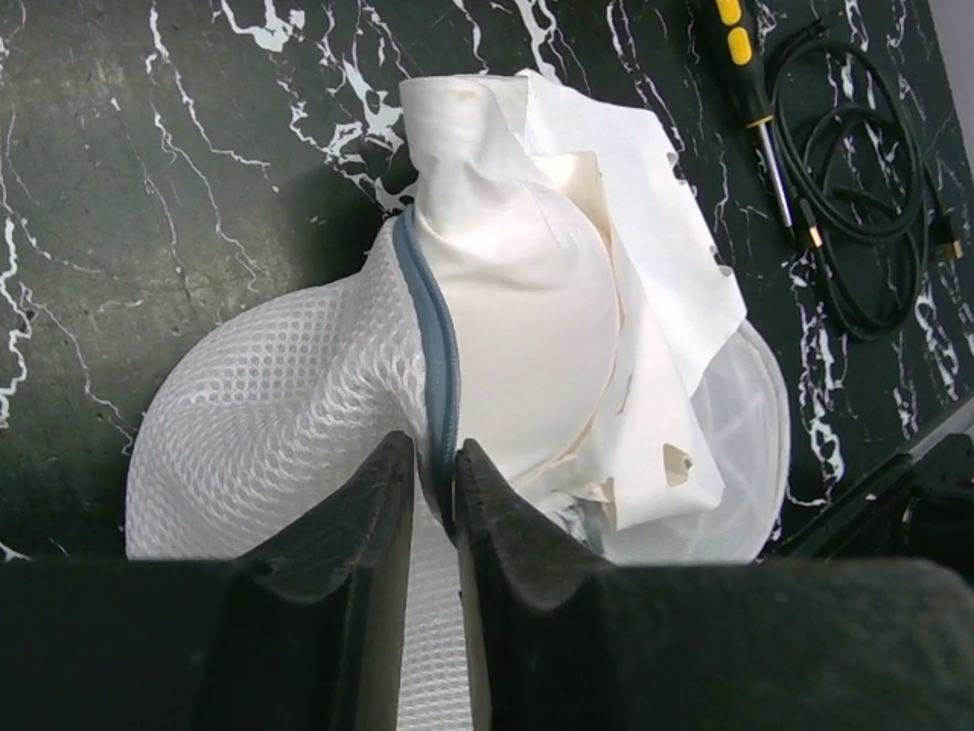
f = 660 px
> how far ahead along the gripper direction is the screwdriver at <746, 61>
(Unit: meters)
~0.278m
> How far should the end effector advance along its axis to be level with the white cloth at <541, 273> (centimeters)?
~7.3cm
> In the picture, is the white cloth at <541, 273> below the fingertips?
no
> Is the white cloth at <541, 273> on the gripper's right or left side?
right
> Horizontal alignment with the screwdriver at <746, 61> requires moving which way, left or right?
right
